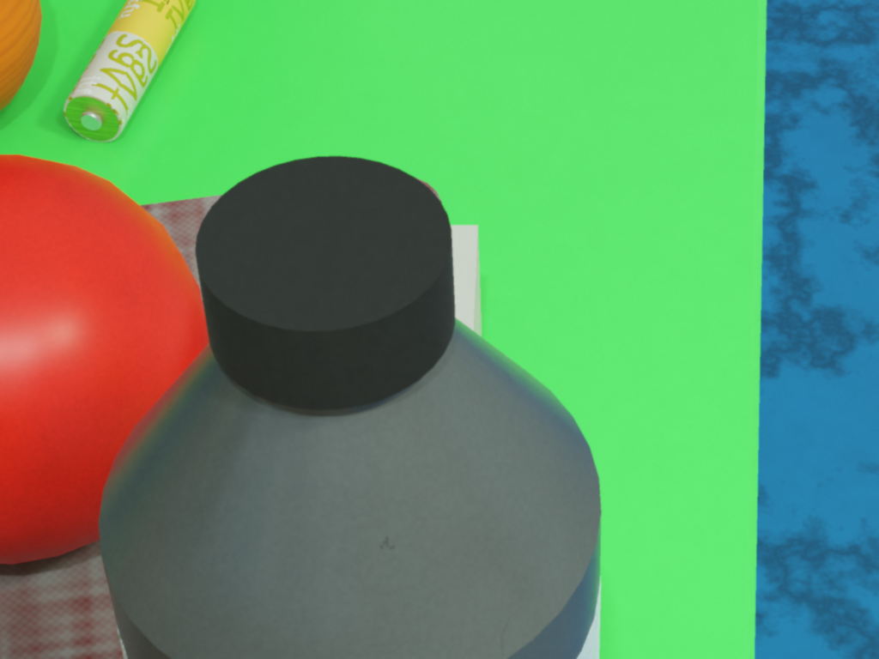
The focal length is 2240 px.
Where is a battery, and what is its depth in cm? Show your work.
Location: (124, 67)
Opposite edges: (100, 46), (153, 76)
Span in pixels = √((153 − 100)² + (76 − 46)²) = 61 px
True span ≈ 1.4 cm
Depth = focal length × true span ÷ span in pixels = 2240 × 1.4 ÷ 61 = 51.4 cm
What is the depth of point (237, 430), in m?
0.269
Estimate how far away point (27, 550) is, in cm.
40.1
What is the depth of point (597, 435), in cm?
44.6
